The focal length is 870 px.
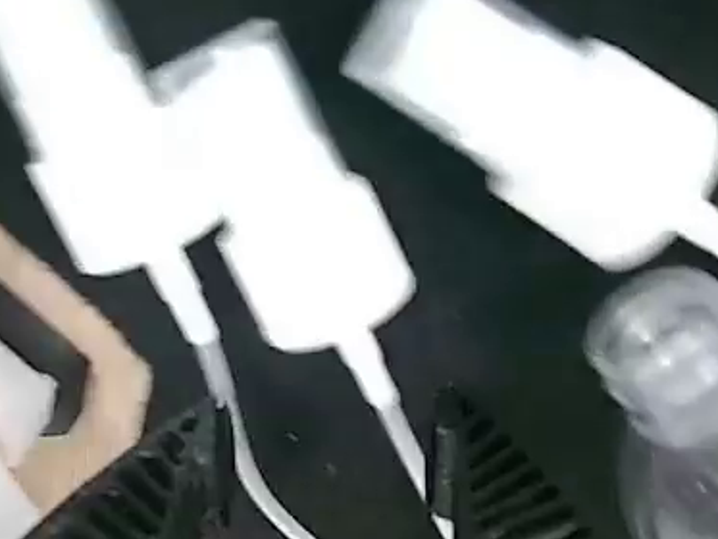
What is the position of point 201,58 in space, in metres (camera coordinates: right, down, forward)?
(-0.022, -0.030, 0.123)

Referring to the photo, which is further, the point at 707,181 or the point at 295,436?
the point at 295,436

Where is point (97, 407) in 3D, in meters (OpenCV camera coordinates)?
(-0.047, 0.025, 0.154)

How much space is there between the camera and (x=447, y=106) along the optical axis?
121 mm

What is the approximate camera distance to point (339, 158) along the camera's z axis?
128 mm

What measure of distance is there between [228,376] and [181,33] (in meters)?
0.06

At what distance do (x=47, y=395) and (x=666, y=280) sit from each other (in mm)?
105

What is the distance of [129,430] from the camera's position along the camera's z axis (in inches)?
6.11

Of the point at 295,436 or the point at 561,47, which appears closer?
the point at 561,47

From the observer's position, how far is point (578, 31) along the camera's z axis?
4.63 inches

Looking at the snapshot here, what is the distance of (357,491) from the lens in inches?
6.14

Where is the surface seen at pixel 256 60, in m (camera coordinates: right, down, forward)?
(-0.014, -0.028, 0.118)

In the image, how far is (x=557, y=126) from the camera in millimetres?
121

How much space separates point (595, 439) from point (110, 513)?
0.08 metres

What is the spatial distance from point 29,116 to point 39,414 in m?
0.06

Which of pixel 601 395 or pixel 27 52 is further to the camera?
pixel 601 395

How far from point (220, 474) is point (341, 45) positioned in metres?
0.06

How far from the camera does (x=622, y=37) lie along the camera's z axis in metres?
0.12

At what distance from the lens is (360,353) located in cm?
14.3

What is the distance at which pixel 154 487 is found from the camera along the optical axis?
110 mm
